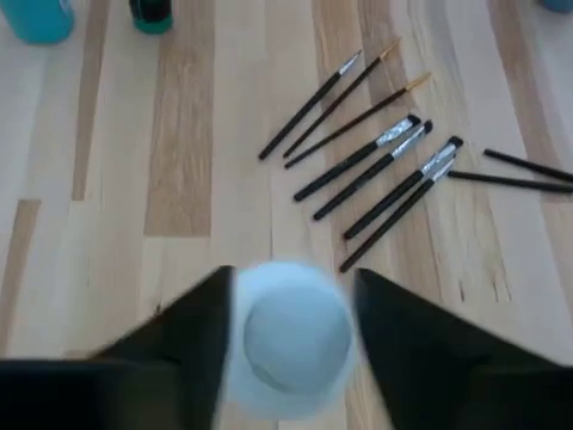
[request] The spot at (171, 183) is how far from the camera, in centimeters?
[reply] Its depth is about 28.1 centimetres.
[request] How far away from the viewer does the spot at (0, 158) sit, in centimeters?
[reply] It's 26.5 centimetres away.
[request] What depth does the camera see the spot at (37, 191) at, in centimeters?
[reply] Approximately 26.1 centimetres.
